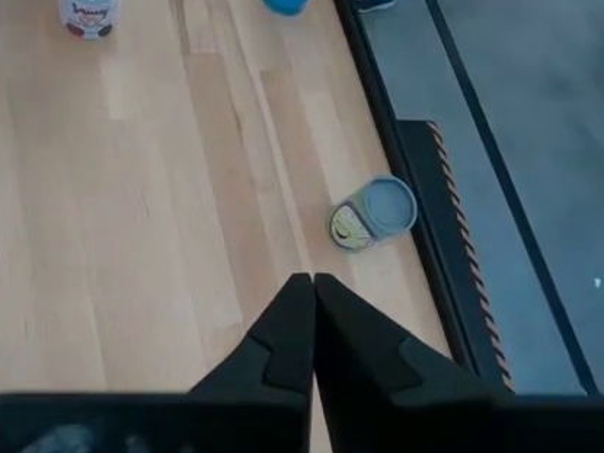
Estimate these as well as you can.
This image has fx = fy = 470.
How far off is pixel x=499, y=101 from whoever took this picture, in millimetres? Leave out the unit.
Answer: 2097
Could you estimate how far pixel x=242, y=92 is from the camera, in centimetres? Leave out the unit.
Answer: 56.3
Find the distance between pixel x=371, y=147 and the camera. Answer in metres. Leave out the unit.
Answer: 0.622
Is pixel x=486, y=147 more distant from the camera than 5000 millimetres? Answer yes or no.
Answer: no
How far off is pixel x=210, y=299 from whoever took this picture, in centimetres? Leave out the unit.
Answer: 47.2
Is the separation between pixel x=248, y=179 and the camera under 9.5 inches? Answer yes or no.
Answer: no
